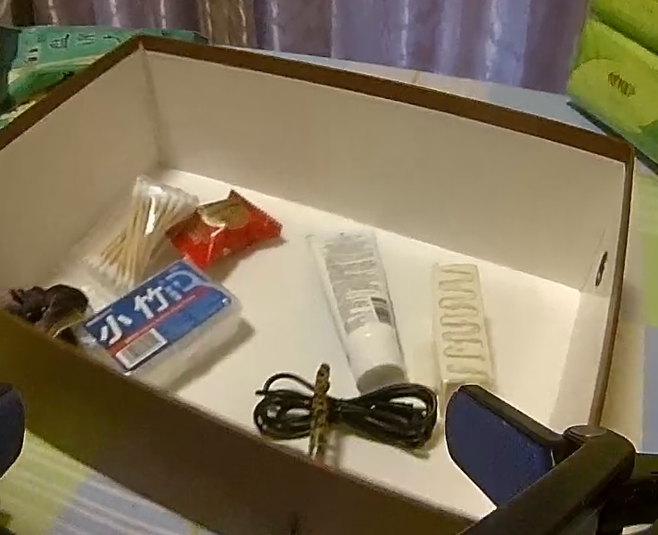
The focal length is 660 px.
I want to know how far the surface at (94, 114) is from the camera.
42.8 cm
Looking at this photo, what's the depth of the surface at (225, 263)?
44.3 cm
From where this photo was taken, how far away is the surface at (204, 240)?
42.1 cm
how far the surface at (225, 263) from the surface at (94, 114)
13.7 cm
